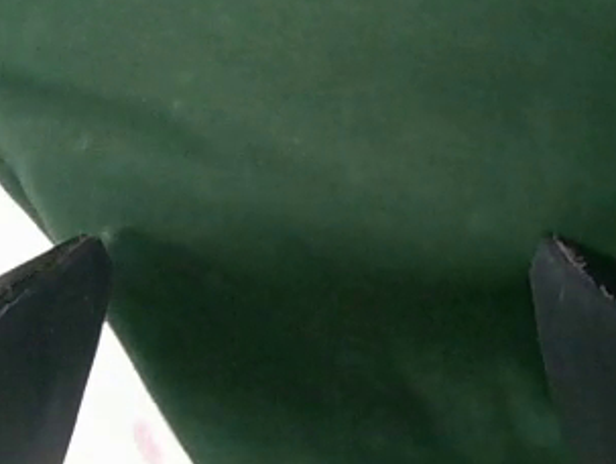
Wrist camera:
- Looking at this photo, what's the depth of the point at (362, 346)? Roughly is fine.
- Approx. 15 cm.
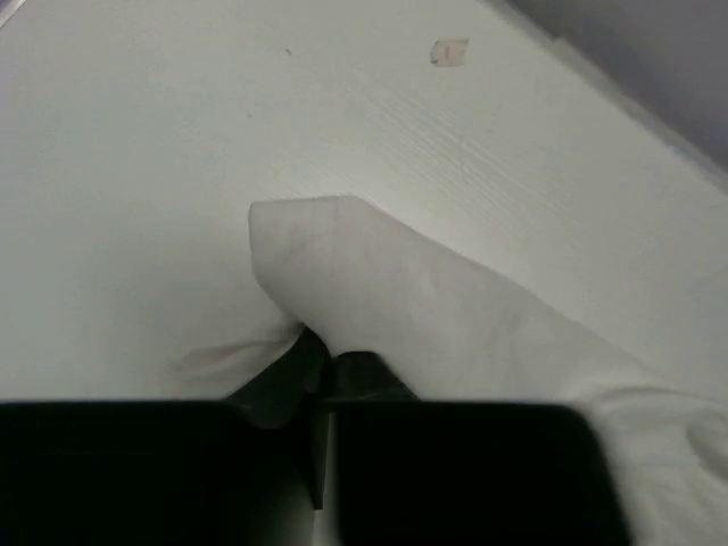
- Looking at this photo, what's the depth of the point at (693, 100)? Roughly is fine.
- Approx. 34 cm.
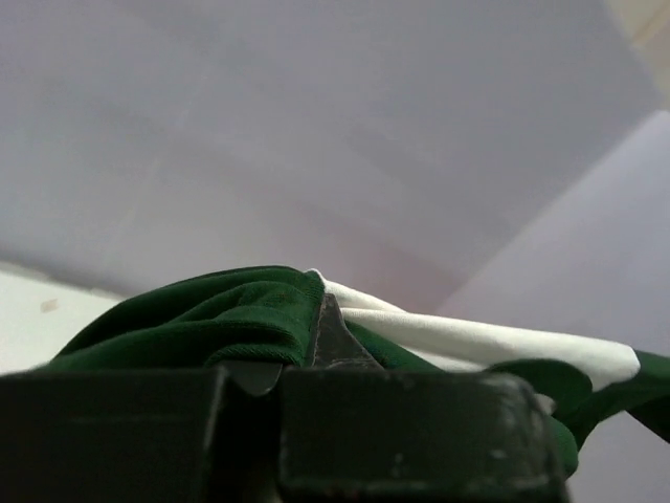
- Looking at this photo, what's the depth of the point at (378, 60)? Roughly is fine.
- Approx. 66 cm.
